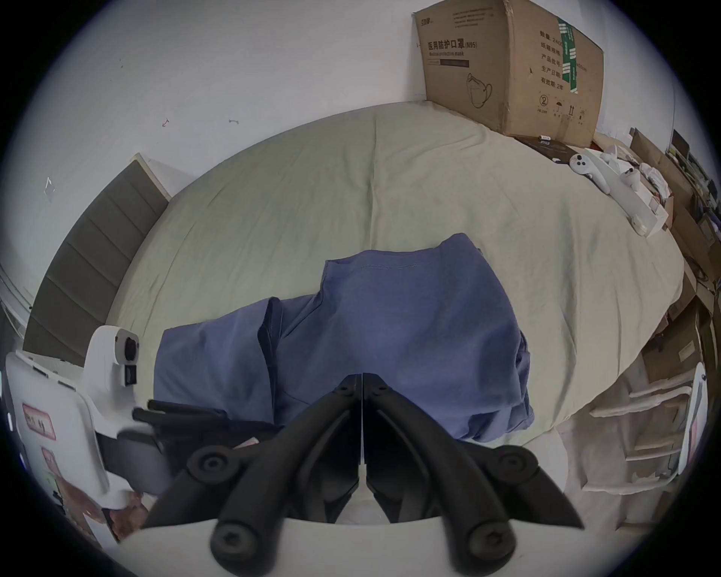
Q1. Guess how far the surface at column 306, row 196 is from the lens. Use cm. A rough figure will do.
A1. 36 cm

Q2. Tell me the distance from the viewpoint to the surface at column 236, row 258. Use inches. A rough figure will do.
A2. 12 in

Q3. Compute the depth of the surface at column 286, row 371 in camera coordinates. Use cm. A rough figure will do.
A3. 20 cm

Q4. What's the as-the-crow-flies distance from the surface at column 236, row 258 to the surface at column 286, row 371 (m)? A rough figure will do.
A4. 0.22 m

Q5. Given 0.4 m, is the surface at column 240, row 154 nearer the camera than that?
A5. no

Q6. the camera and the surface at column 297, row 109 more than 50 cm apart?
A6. yes

